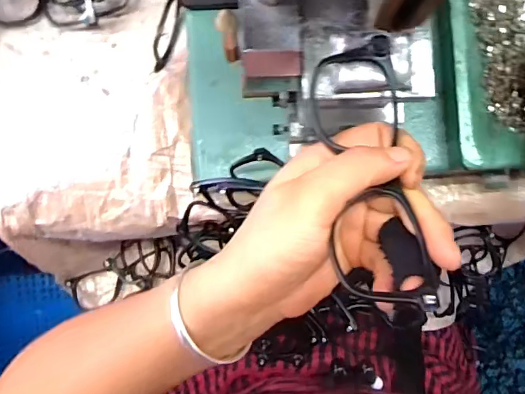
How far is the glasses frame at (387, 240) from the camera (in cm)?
24.2
